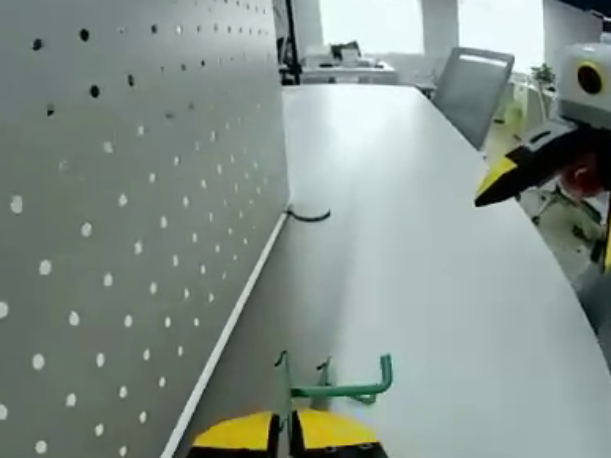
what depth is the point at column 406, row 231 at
0.394m.

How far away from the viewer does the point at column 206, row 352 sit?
0.225m.

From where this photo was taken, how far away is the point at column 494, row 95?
0.877m.

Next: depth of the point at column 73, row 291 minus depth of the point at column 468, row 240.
-0.265m.

